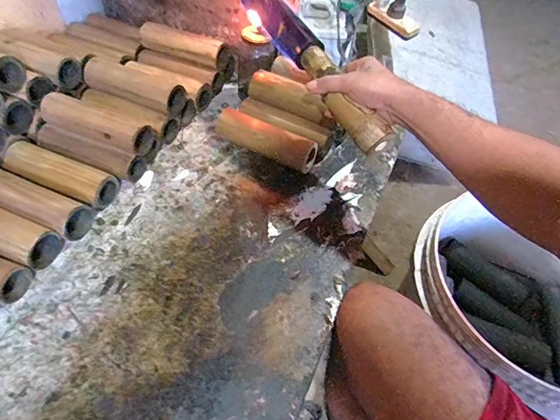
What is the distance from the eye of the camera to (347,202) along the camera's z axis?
644 millimetres

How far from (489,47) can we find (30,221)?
55.11 inches

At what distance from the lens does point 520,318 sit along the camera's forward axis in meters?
0.771

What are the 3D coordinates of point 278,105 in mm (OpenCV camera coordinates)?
(-3, -183, 693)

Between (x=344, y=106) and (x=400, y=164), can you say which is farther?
(x=400, y=164)

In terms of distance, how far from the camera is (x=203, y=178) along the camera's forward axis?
26.36 inches

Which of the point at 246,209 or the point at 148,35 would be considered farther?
the point at 148,35

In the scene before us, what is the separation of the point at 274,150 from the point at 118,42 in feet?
1.427

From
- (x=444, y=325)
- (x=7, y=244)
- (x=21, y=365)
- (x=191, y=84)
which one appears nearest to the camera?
(x=21, y=365)

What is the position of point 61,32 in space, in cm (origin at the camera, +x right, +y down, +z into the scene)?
(-45.1, -36.7, 81.6)

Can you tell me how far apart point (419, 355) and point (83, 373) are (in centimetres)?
38.2

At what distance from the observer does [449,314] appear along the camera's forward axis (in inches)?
23.24

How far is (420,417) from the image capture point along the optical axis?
0.425 metres

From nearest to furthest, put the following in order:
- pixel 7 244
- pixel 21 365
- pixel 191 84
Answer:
pixel 21 365, pixel 7 244, pixel 191 84

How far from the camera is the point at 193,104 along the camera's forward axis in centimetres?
73.9

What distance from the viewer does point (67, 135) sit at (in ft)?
2.084

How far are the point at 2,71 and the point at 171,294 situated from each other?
0.424 metres

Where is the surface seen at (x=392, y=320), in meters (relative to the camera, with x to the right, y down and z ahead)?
(0.129, 0.126, 0.453)

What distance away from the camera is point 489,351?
55.0 cm

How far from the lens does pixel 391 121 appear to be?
51.2 cm

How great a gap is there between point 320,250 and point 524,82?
1.164 meters

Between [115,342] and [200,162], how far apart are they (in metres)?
0.328

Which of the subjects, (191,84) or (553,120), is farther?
(553,120)
